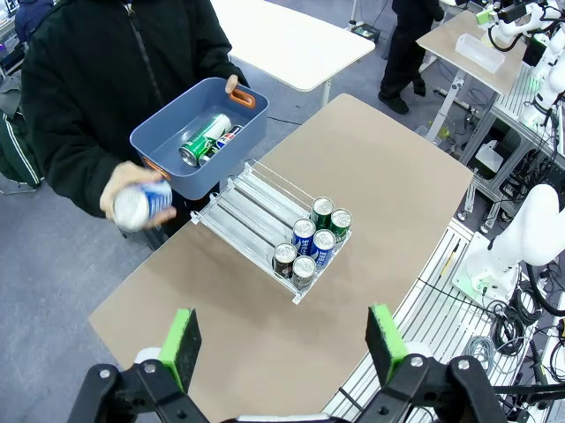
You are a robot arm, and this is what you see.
**Question:** Does the dark can located at (285, 251) measure wider than 2 centimeters across?
**Answer:** Yes

**Question:** Guess how far the green can located at (203, 140) is from the lens. Use a full sentence.
**Answer:** Looking through the camera, the green can located at (203, 140) is about 64.3 centimeters away.

